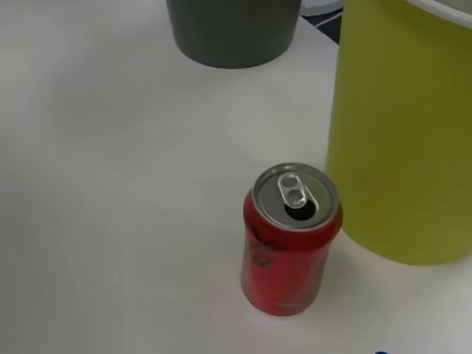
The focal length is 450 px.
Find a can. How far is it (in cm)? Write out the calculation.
Location: (289, 242)
Endpoints: (245, 238), (332, 241)
Span in the image = sqrt((332 - 245)^2 + (241 - 238)^2) = 87 px
Physical span ≈ 5.5 cm
Distance from the camera = focal length * physical span / span in the image = 450 * 5.5 / 87 = 28.4 cm
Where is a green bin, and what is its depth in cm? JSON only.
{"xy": [415, 84], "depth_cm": 25.2}
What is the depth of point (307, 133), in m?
0.482
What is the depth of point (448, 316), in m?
0.360
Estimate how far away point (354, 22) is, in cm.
27.5
